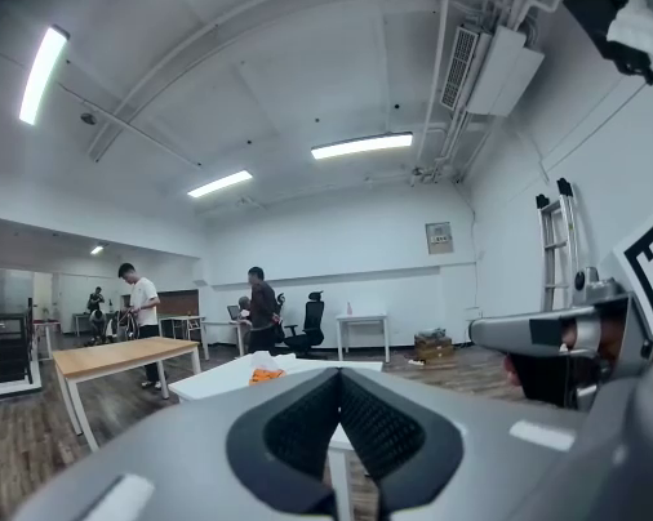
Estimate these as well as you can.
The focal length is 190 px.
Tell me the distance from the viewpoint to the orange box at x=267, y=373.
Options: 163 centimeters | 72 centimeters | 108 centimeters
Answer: 72 centimeters
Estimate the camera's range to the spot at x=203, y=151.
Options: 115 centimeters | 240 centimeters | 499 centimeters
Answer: 240 centimeters
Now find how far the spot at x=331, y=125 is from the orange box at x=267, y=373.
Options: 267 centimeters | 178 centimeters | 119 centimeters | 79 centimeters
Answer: 267 centimeters
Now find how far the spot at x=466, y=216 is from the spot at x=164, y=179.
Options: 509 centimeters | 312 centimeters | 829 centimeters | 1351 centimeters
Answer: 509 centimeters
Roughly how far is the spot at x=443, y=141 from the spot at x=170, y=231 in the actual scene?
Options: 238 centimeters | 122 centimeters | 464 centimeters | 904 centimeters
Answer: 464 centimeters
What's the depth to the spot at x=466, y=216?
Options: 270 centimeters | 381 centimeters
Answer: 270 centimeters
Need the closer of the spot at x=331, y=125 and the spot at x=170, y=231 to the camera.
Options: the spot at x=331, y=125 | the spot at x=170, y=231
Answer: the spot at x=331, y=125
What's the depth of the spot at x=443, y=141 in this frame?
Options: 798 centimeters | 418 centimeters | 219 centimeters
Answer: 219 centimeters
